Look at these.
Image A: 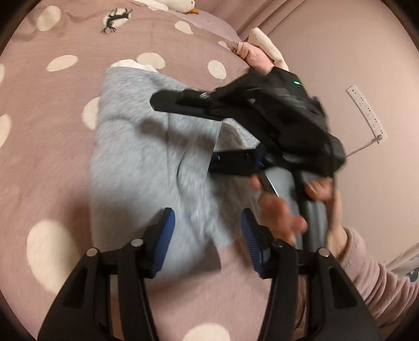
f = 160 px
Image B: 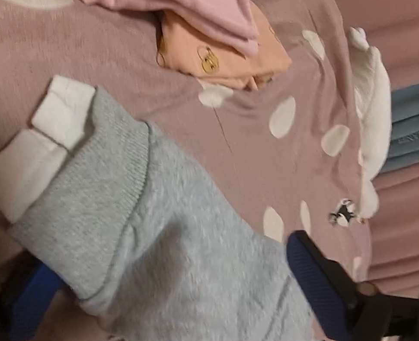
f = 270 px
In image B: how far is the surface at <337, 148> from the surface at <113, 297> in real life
~51.4 centimeters

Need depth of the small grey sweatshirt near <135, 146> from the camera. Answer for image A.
~15.0 centimeters

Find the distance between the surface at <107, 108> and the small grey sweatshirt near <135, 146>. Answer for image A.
~7.2 centimeters

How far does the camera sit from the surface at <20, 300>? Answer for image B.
~5.8 centimeters

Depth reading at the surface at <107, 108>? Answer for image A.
~15.5 centimeters

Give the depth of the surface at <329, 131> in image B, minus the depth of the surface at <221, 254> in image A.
31.3 centimeters

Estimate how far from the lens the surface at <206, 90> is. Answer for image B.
~23.0 centimeters

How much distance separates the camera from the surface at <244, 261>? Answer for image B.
~21.8 centimeters

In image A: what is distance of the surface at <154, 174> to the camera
~14.9 centimeters

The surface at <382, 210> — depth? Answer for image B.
~124.9 centimeters

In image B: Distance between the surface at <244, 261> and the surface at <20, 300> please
~18.5 centimeters

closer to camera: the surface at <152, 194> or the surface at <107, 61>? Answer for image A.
the surface at <152, 194>

